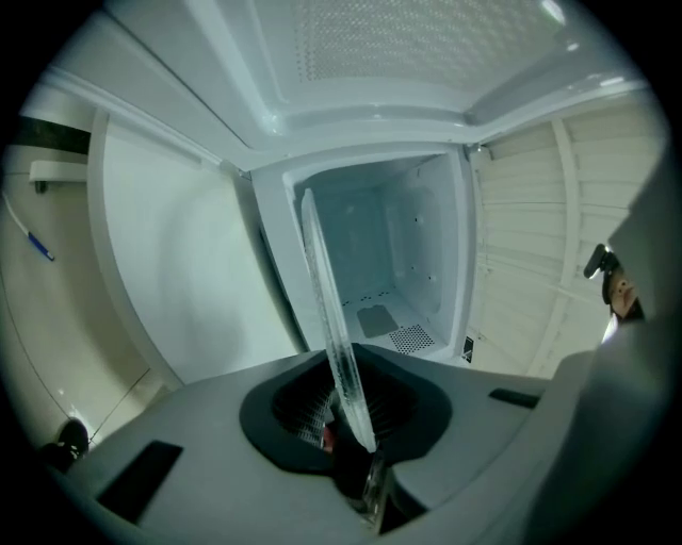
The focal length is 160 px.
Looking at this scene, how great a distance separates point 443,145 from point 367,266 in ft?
0.97

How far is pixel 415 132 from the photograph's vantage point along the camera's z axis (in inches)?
4.02

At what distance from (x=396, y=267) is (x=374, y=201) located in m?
0.16

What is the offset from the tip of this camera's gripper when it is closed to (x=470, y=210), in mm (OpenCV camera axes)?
(139, -123, 42)

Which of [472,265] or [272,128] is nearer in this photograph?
[272,128]

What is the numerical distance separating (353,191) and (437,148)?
222mm

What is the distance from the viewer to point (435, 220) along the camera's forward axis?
19.3 cm

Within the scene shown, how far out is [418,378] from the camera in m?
0.06

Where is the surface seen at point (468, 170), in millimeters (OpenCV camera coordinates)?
(140, -112, 137)

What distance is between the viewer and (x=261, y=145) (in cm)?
9.0

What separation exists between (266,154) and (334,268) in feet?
0.97

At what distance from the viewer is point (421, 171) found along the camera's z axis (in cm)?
18.0

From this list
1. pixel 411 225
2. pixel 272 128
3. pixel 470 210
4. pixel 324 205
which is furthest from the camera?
pixel 324 205

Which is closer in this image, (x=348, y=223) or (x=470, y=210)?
(x=470, y=210)

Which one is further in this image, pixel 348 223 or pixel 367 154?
pixel 348 223

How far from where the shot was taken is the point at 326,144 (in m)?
0.11

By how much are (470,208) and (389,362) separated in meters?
0.19

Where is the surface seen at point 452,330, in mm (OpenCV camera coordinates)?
(164, 92, 208)

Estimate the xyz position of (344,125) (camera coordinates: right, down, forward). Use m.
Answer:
(0.001, -0.101, 0.090)

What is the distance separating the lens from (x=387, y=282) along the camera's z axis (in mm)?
408

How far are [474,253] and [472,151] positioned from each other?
4.76 inches

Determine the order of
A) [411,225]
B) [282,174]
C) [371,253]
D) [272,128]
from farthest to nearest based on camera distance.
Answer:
[371,253] → [411,225] → [282,174] → [272,128]

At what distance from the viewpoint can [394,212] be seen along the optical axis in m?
0.30

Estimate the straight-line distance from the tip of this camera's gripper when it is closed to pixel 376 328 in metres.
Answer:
0.21

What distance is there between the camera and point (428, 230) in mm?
213

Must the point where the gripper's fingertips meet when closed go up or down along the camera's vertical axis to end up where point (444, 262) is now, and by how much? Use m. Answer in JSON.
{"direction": "up", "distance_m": 0.063}

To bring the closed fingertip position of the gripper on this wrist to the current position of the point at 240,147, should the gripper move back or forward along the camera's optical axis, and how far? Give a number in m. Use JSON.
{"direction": "back", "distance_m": 0.026}
